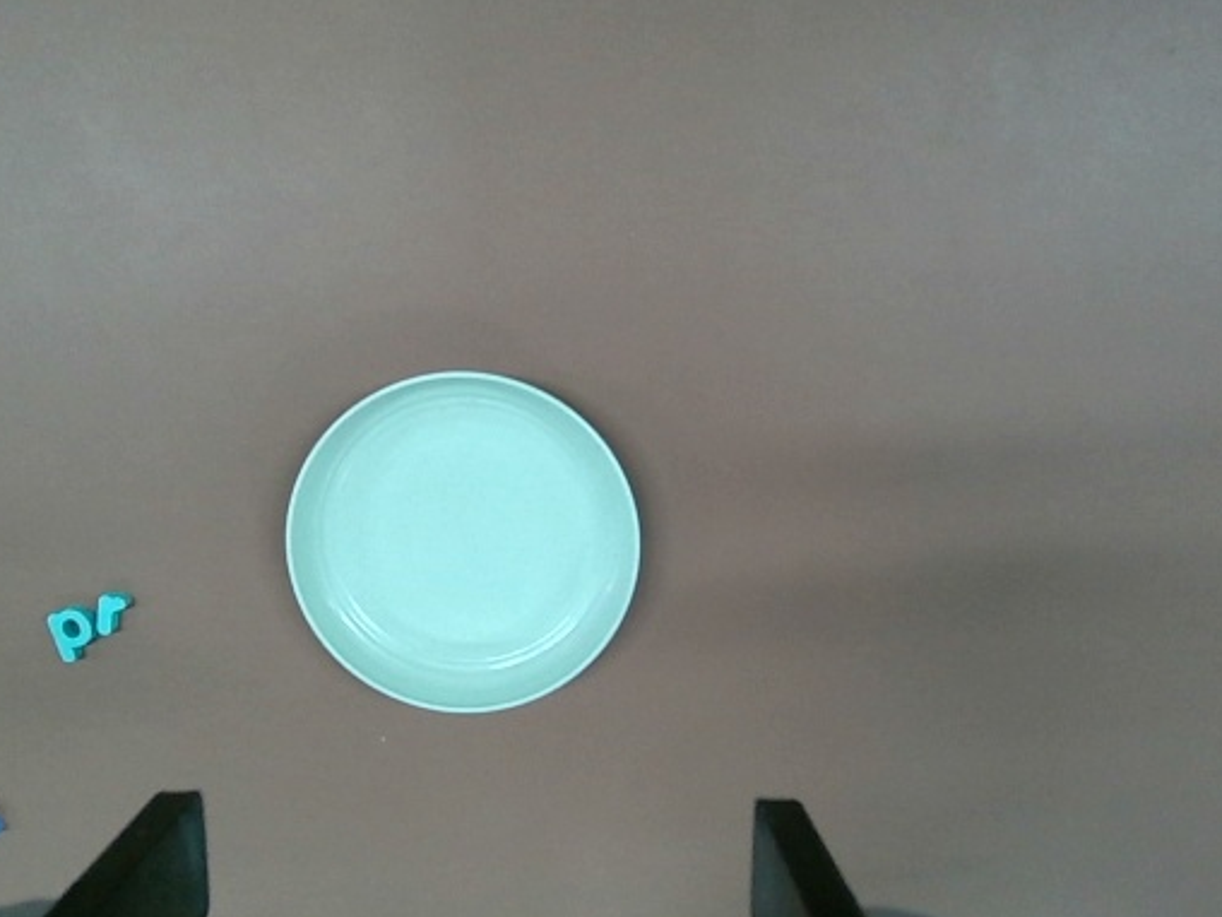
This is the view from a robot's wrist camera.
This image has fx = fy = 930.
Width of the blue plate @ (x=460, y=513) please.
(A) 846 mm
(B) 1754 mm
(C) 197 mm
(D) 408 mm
(C)
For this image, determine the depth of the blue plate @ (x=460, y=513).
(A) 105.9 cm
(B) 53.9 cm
(B)
